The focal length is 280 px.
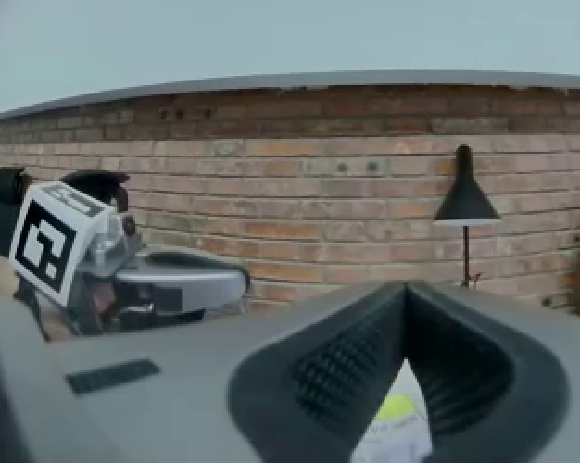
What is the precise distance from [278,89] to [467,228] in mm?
681

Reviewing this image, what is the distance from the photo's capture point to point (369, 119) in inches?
28.38

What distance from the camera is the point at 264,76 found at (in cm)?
68.9

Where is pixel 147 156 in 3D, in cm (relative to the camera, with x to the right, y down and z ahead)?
(-52.0, -23.5, 101.7)

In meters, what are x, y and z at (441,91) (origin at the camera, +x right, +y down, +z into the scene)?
(0.410, -0.383, 0.632)

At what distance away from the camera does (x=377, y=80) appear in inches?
24.60

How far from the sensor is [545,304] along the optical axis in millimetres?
615

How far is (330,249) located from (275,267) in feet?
0.581

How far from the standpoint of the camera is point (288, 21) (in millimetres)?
632

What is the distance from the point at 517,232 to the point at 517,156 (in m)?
0.222

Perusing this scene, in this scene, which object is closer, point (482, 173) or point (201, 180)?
point (482, 173)

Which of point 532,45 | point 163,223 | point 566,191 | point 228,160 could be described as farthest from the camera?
point 163,223

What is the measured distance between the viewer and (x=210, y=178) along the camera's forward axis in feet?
3.035

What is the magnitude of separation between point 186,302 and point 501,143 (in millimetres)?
793

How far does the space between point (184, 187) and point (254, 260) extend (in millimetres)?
331

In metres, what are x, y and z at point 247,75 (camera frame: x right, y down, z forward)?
(-0.136, -0.394, 0.689)

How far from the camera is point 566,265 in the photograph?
1.884 feet

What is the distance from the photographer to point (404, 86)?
66.9cm

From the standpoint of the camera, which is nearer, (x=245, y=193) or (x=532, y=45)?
(x=532, y=45)

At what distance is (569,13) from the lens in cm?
33.6

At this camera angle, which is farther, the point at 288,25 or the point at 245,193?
the point at 245,193

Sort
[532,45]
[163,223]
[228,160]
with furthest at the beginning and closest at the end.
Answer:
1. [163,223]
2. [228,160]
3. [532,45]

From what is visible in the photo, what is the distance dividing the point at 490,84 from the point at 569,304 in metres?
0.719
